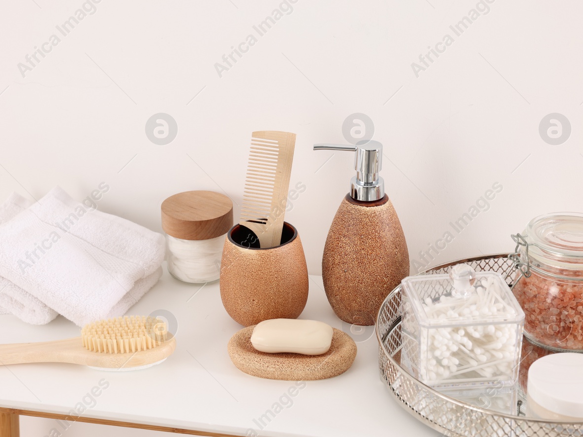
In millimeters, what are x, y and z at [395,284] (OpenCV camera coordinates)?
(114, 72, 708)

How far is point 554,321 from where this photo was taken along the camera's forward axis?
25.1 inches

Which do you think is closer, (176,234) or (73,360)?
(73,360)

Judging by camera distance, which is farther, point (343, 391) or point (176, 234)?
point (176, 234)

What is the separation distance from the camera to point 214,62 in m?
0.77

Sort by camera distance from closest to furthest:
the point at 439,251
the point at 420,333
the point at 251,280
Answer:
the point at 420,333 → the point at 251,280 → the point at 439,251

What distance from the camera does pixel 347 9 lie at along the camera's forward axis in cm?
72

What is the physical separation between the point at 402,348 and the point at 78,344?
34 cm

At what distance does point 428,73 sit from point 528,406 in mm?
368

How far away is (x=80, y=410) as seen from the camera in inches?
23.9

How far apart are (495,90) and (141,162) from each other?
442 mm

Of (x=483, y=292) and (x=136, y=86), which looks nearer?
(x=483, y=292)

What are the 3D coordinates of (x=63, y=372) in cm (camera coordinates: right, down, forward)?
(-24, 16, 66)

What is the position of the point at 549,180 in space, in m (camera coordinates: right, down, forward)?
(0.30, -0.04, 0.76)

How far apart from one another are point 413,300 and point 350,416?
4.8 inches

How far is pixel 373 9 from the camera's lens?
0.72 m

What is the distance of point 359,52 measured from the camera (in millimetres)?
735

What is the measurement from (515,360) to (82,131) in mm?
592

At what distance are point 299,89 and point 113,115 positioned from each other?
0.25 meters

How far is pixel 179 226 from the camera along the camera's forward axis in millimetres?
765

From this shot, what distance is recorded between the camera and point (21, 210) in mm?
839

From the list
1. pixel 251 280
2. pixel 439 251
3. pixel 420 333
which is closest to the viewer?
pixel 420 333

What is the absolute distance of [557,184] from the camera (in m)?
0.76
